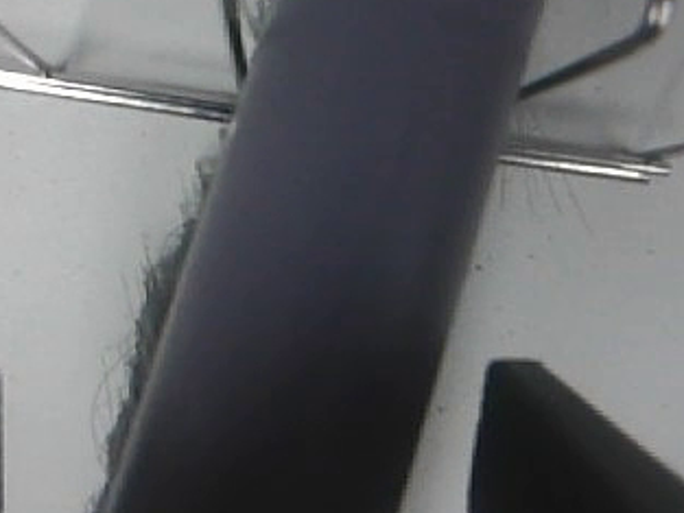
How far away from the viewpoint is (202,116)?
0.718 ft

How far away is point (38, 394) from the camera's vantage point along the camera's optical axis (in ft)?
0.72

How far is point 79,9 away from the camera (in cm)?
21.6

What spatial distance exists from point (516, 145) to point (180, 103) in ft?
0.22

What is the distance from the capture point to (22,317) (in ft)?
0.72

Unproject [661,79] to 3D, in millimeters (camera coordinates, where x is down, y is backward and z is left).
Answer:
(-35, -222, -63)

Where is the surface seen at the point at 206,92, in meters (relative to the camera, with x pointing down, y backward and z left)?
(-0.033, -0.218, 0.027)

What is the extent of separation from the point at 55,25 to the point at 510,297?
0.11 metres

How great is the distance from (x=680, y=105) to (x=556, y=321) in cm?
4.9

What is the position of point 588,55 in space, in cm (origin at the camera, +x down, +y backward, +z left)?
(-4.0, -22.1, -4.9)

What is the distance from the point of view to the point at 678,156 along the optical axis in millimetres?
223

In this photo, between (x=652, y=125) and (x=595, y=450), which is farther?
(x=652, y=125)

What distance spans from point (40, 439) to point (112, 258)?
39mm

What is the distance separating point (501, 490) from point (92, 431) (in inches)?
4.87

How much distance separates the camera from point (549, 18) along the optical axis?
0.723ft

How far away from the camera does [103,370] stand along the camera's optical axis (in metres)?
0.22

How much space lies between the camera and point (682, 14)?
0.727ft

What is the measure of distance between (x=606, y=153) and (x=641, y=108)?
0.01m

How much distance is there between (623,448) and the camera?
0.10 metres
